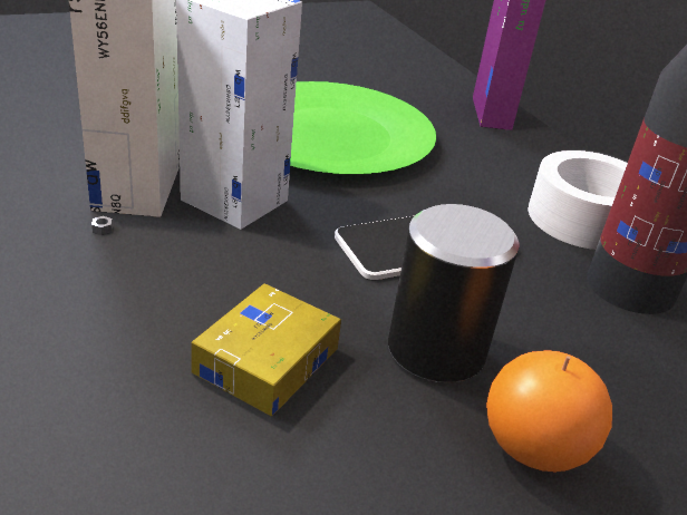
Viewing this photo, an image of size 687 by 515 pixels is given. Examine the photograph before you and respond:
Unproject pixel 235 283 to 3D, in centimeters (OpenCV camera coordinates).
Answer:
(-8.8, 2.1, 61.8)

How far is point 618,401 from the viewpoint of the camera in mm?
552

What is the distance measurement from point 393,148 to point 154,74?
1.001ft

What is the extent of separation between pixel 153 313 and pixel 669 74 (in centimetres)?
42.1

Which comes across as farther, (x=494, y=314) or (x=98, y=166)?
(x=98, y=166)

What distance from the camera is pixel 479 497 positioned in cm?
46.8

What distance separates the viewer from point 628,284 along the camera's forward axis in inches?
24.94

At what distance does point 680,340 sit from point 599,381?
0.187 metres

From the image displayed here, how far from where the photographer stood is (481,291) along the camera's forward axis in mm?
498

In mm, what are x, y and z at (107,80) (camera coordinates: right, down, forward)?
(-190, -142, 612)

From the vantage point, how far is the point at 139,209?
0.680 m

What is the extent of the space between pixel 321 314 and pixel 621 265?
0.851 feet

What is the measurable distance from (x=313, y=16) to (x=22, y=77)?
0.477 metres

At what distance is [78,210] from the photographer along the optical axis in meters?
0.681

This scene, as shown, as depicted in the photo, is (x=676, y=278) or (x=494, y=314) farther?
(x=676, y=278)

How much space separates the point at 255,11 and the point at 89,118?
16.6 cm

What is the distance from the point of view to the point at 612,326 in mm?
625

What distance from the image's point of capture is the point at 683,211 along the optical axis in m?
0.587

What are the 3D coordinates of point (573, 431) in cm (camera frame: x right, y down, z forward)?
(13.5, 10.3, 45.0)

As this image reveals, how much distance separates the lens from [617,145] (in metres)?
2.722
